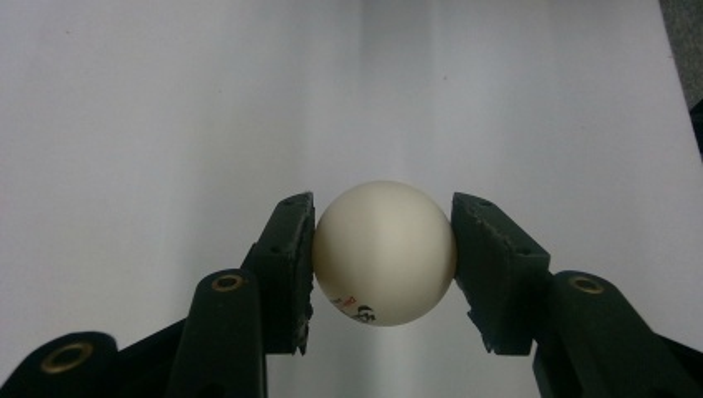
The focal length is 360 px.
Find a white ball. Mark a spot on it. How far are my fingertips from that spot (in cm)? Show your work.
Where the fingertips would meet: pixel (382, 223), depth ≈ 11.4 cm
White ball: pixel (383, 252), depth ≈ 7.8 cm
Forward = object depth - fingertip depth = 7.8 - 11.4 = -3.6 cm
Right of the fingertips ≈ -0.3 cm
Down from the fingertips ≈ 0.4 cm
Total distance = √(forward² + right² + down²) = √((-3.6)² + (-0.3)² + 0.4²) = 3.6 cm
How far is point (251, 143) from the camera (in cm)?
21.3
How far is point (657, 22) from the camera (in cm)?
20.2
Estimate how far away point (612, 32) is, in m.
0.203
